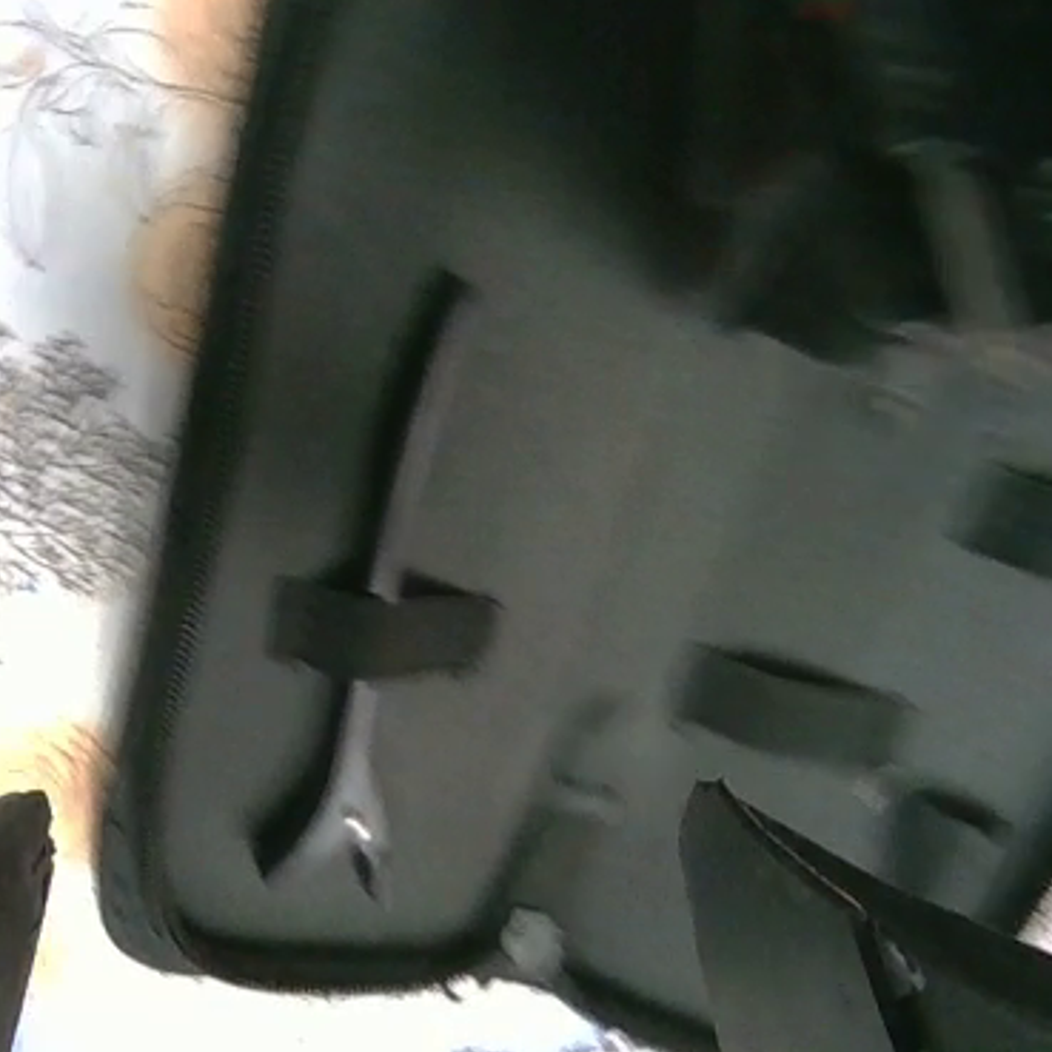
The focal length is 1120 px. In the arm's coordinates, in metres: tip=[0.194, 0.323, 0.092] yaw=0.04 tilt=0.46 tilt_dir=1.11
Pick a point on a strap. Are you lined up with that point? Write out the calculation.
Strap: at (354, 637)
Where the gripper would land: (289, 615)
Offset right in the image ~ 0.012 m
Offset up in the image ~ -0.004 m
Image right, in the arm's axes = (cos(yaw), sin(yaw)) = (cos(0.04), sin(0.04)) = (0.999, 0.040)
Image up, in the arm's axes = (-sin(yaw), cos(yaw)) = (-0.040, 0.999)
Move = offset right * image right + offset up * image up = 0.012 * (0.999, 0.040) + (-0.004) * (-0.040, 0.999) = (0.012, -0.004) m
Goal = tip + move = (0.194, 0.323) + (0.012, -0.004) = (0.206, 0.319) m
Length of the move = sqrt(0.012**2 + (-0.004)**2) = 0.013 m
Lined up (within 0.02 m)? 0.013 < 0.02, so yes
